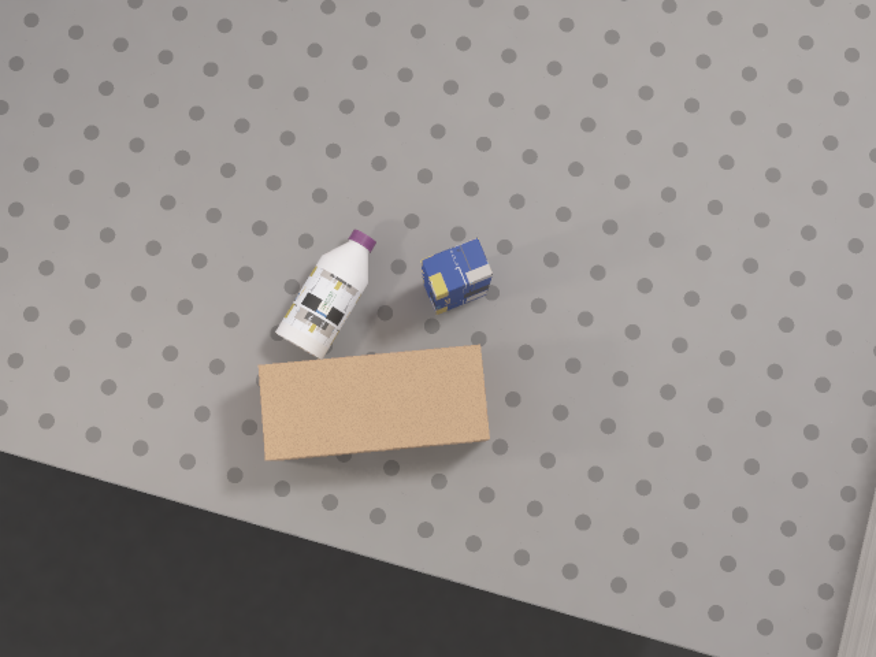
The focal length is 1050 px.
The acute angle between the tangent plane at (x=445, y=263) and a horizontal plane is 0 degrees.
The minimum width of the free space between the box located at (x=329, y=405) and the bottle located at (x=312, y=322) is 0.007 metres.
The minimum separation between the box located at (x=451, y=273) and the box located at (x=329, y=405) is 0.049 metres.
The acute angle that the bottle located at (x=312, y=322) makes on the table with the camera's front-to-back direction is 30 degrees.
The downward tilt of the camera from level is 83 degrees.
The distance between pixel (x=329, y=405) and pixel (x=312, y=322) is 0.107 metres.
